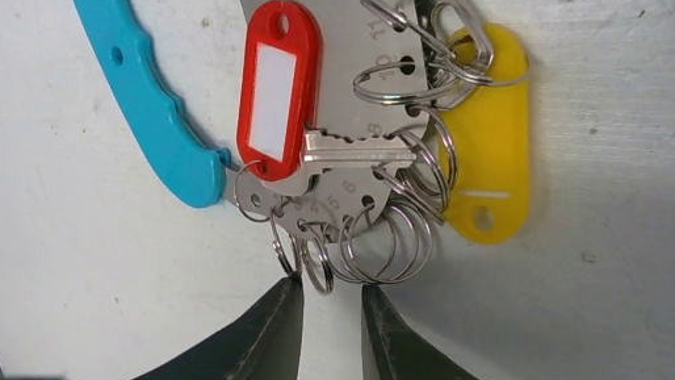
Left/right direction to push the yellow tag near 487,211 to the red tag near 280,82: left.
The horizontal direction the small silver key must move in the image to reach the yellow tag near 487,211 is right.
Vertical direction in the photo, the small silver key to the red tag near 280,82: up.
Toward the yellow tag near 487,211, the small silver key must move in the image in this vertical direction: down.
